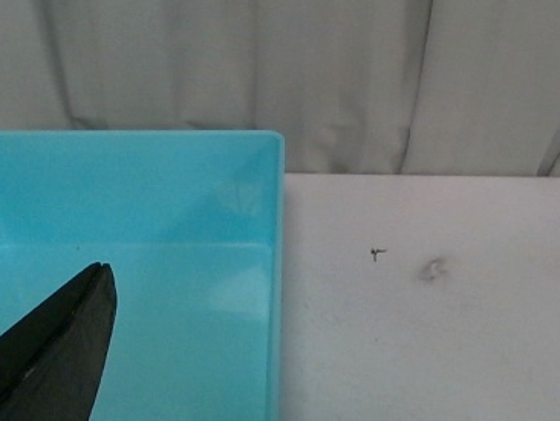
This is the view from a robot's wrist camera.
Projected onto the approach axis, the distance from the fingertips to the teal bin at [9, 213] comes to 12.0 inches.
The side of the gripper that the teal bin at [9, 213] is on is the left.
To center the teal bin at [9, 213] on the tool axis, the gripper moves 9.1 inches to the left and 8.6 inches down.
